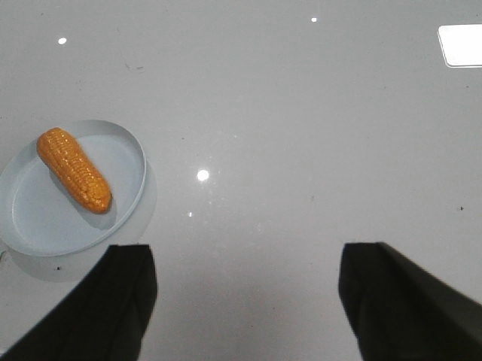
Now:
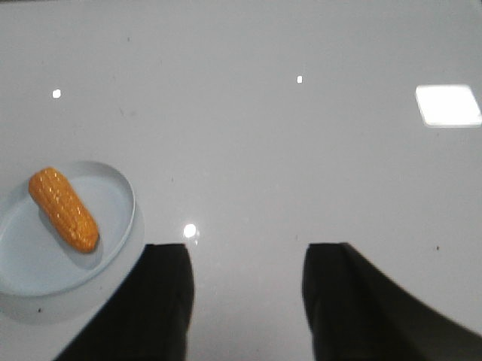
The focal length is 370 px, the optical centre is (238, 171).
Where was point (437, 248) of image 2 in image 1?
[461, 209]
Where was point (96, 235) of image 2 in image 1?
[109, 195]
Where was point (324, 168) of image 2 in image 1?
[341, 123]
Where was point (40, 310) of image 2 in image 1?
[59, 268]
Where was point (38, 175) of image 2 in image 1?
[45, 137]
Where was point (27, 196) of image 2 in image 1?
[36, 157]
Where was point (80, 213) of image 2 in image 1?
[90, 174]
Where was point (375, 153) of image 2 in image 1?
[396, 105]
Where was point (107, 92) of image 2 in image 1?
[110, 44]
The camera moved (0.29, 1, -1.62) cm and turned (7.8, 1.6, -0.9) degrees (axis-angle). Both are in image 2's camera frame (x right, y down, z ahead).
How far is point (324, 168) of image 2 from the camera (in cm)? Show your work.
Match in image 1: (341, 123)
Lens distortion: small
With the camera's turn undone = (341, 123) rotated by (-7.8, -1.6, 0.9) degrees = (330, 175)
Disparity in y = 175 - 168 = 7 px, too small to triangulate
Estimated depth ≈ 48.5 cm
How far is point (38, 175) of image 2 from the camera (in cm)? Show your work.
Match in image 1: (45, 137)
Lens distortion: small
With the camera's turn undone = (45, 137) rotated by (-7.8, -1.6, 0.9) degrees = (33, 184)
Disparity in y = 184 - 175 = 9 px, too small to triangulate
Estimated depth ≈ 46.2 cm
